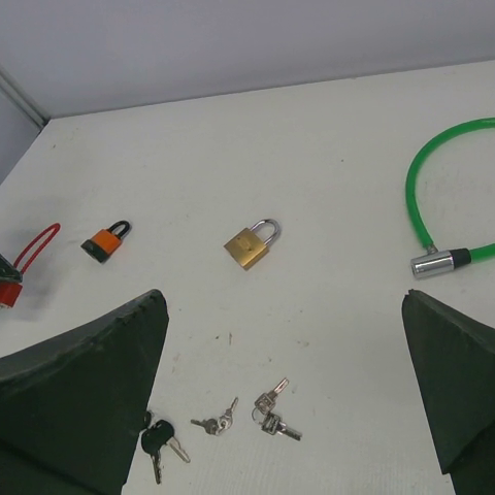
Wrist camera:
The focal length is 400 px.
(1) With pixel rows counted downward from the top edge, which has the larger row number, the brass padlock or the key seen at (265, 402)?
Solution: The key.
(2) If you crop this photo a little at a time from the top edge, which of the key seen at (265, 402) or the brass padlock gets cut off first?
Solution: The brass padlock.
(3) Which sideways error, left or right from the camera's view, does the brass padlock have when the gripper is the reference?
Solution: Left.
